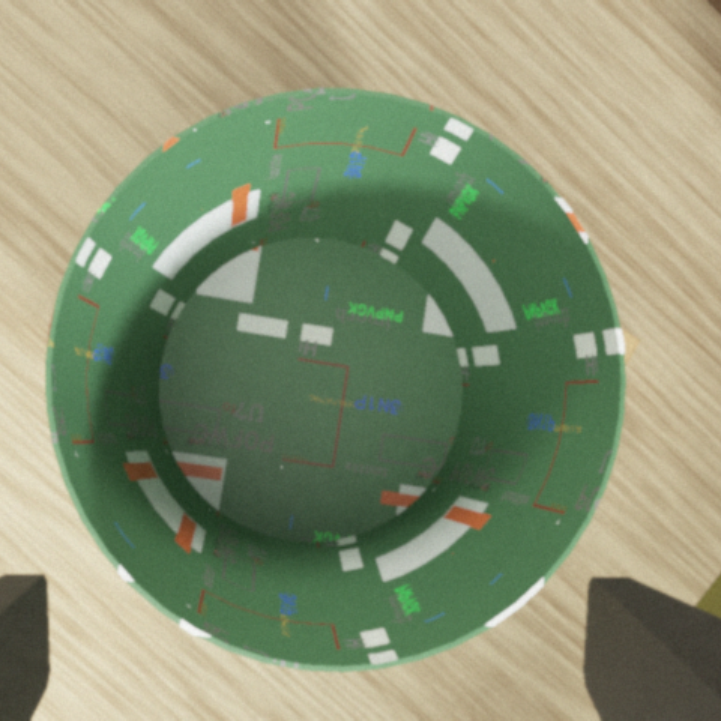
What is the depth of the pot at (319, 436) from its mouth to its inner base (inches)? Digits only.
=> 7
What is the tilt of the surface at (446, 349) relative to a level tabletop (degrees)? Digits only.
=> 1
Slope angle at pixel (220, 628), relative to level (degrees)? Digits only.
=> 86
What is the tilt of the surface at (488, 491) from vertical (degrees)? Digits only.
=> 10
